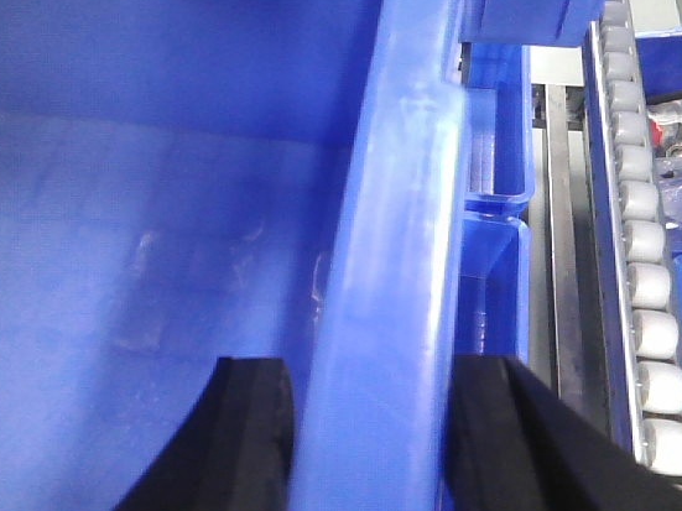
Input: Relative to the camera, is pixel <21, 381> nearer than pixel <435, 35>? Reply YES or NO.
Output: NO
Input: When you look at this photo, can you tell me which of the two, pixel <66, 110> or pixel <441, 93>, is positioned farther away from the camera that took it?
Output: pixel <66, 110>
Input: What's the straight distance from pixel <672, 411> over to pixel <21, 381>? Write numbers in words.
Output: fourteen inches
